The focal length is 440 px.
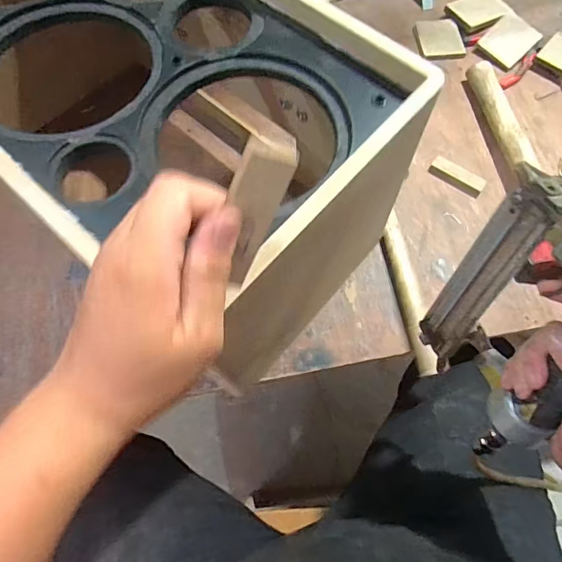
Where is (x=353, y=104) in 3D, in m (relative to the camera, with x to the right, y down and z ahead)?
(0.060, -0.146, 0.345)

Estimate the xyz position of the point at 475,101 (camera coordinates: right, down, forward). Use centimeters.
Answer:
(30.7, -28.4, 64.9)

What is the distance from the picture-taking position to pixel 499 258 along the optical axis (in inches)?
13.66

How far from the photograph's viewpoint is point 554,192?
289 mm

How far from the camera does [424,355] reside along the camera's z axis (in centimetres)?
52.1

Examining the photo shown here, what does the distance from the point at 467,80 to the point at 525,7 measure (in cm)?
23.4

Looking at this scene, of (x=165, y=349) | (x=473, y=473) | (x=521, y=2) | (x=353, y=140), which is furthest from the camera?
(x=521, y=2)

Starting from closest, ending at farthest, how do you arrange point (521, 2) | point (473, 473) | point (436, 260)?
point (473, 473) < point (436, 260) < point (521, 2)

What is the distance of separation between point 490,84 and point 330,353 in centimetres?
47.2

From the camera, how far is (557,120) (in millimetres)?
646

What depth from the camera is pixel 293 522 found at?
57.4 cm

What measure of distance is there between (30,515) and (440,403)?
1.495ft

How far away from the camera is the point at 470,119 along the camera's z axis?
64.7 cm

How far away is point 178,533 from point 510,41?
32.86 inches

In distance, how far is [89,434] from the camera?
22.3 cm

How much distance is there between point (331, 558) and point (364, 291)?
0.998 feet

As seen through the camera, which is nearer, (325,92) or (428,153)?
(325,92)

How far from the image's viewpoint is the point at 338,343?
558 millimetres

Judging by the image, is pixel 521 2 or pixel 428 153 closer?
pixel 428 153

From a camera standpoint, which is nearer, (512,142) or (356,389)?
(512,142)

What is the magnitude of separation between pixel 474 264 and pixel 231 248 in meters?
0.24

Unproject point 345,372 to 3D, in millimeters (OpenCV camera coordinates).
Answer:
(154, 208, 1055)

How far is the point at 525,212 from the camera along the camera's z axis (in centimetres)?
30.9
